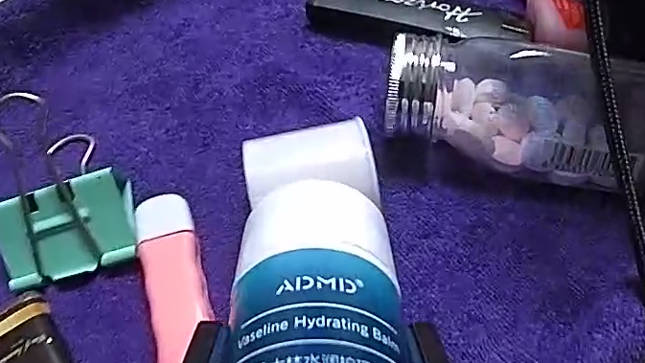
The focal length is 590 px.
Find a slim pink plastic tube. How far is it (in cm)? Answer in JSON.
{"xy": [166, 227], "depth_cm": 15.2}
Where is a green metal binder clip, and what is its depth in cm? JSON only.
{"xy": [75, 227], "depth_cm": 15.3}
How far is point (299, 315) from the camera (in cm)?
10.0
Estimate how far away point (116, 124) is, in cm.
18.8
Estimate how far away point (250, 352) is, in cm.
9.9
